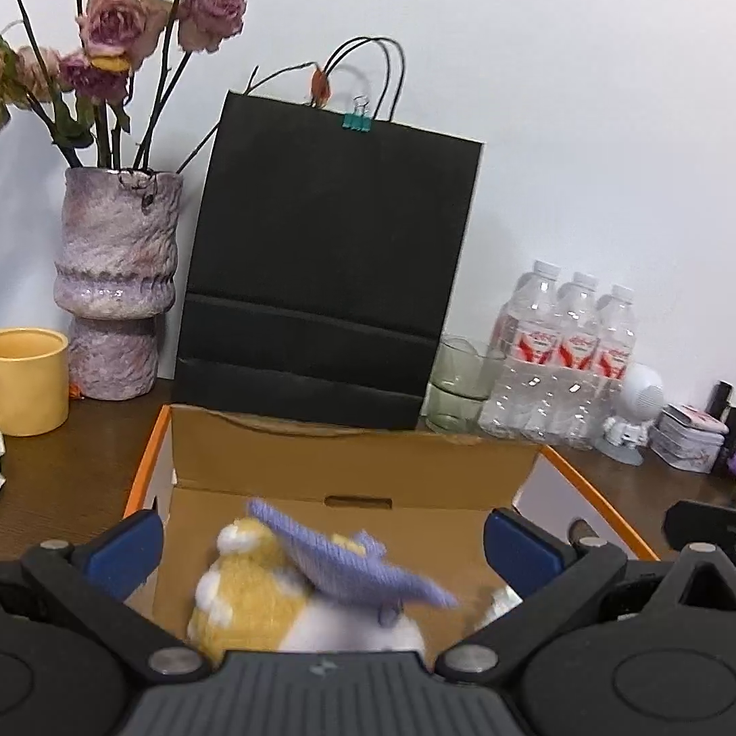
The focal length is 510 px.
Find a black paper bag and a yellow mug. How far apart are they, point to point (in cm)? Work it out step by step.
Black paper bag: pixel (328, 261), depth ≈ 46.6 cm
Yellow mug: pixel (20, 383), depth ≈ 38.4 cm
Difference in the image plane ≈ 29.2 cm
Depth difference = 46.6 - 38.4 = 8.2 cm
Distance = √(difference in the image plane² + depth difference²) = √(29.2² + 8.2²) = 30.3 cm
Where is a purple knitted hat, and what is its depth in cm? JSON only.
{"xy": [340, 568], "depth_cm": 19.9}
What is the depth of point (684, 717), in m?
0.038
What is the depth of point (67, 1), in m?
0.421
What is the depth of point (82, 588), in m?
0.075
